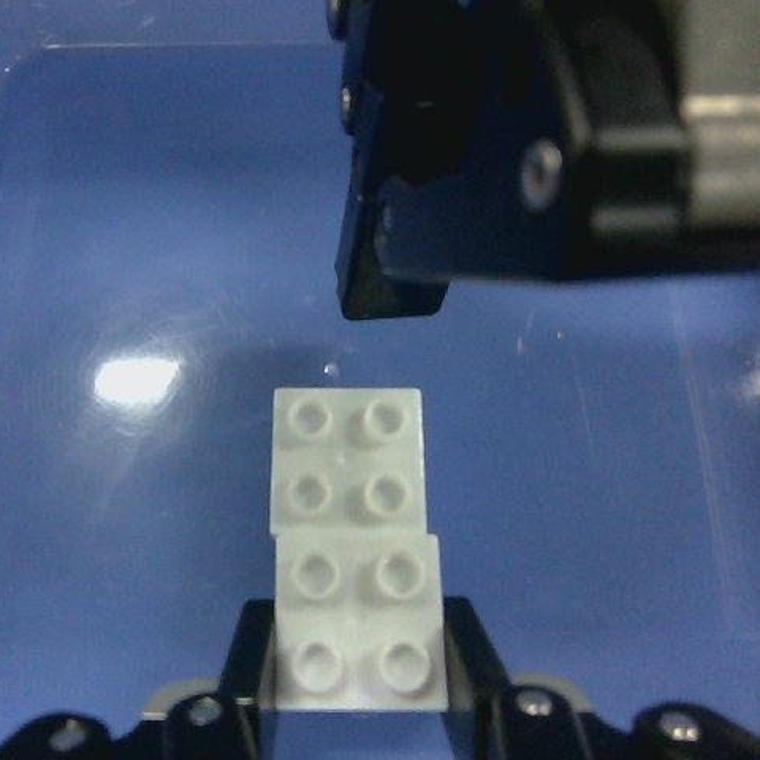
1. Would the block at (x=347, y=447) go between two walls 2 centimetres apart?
No.
